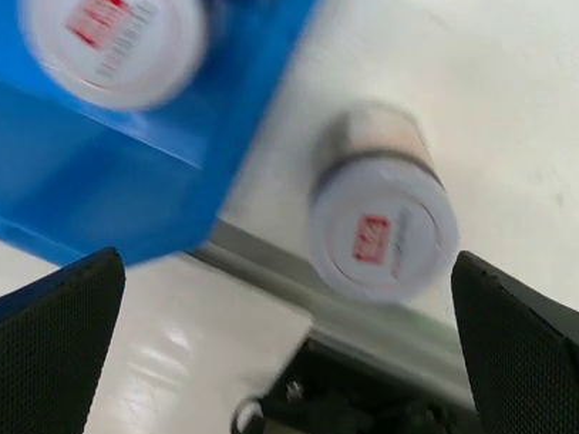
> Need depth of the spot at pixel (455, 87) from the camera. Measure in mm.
287 mm
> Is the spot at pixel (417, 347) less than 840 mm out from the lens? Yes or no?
yes
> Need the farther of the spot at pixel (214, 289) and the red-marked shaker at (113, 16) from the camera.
the spot at pixel (214, 289)
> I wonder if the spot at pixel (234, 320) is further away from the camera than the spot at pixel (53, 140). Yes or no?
yes
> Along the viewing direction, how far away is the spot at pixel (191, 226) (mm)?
267 mm
